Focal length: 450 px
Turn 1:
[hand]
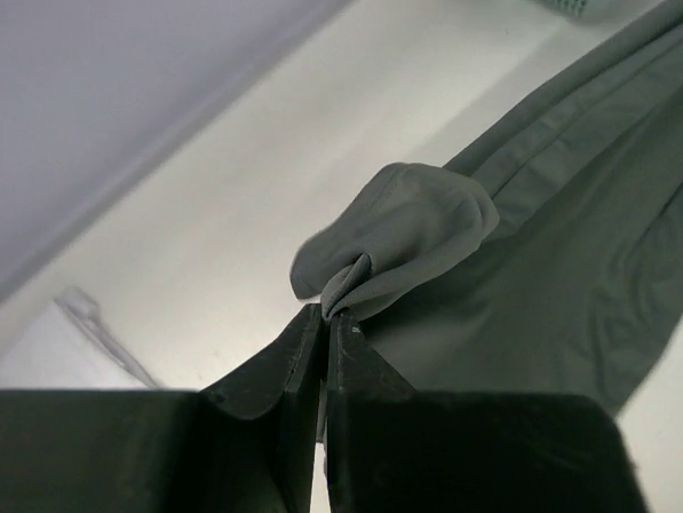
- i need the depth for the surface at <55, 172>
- 52.0 cm
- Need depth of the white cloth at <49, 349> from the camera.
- 48.1 cm
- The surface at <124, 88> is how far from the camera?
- 51.5 cm
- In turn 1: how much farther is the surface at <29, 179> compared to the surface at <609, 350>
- 6.6 cm
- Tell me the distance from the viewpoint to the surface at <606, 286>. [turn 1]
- 44.5 cm
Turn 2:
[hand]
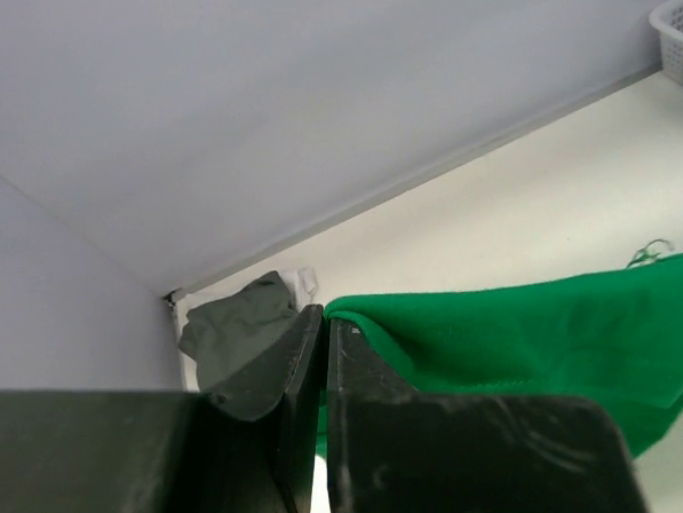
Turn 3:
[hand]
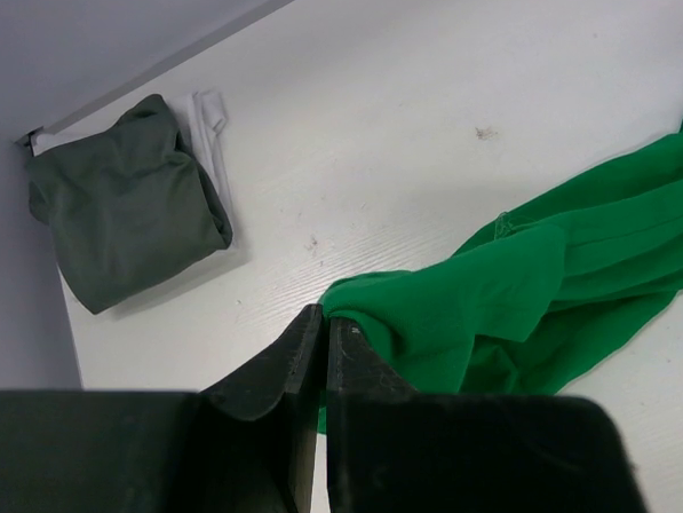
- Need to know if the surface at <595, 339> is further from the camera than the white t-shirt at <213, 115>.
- no
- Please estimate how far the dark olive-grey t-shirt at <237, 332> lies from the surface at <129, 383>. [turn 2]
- 16.5 cm
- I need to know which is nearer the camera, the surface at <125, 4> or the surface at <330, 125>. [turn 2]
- the surface at <125, 4>
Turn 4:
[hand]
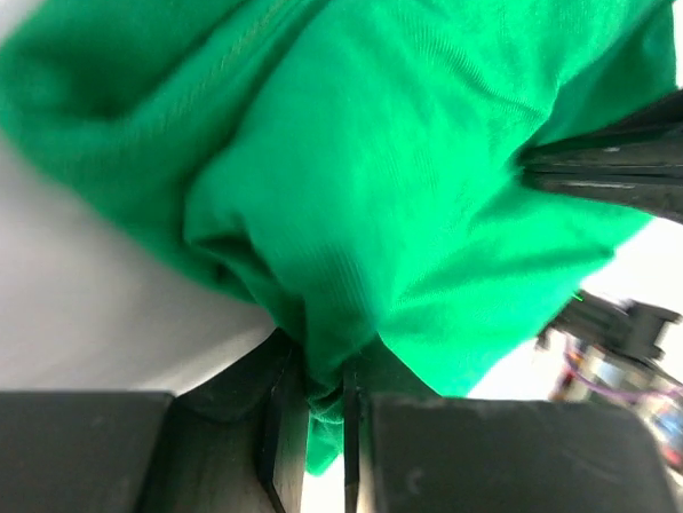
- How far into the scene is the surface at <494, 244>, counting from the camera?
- 18.3 cm
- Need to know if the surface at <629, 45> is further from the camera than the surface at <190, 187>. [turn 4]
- yes
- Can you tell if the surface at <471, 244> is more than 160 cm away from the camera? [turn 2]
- no
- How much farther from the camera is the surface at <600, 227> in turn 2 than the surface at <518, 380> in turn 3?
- 29.3 cm
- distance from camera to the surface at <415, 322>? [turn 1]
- 41.8 cm
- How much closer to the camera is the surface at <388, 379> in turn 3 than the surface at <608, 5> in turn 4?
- 5.9 cm
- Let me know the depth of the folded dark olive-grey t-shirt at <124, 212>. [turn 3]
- 42.4 cm
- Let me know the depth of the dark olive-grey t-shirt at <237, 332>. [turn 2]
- 64.8 cm
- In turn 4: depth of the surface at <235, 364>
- 9.3 cm
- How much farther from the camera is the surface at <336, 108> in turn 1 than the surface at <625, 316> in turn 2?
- 41.9 cm
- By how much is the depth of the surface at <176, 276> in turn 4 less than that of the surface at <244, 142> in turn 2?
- 54.4 cm
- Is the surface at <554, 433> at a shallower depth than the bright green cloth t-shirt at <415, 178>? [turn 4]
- yes
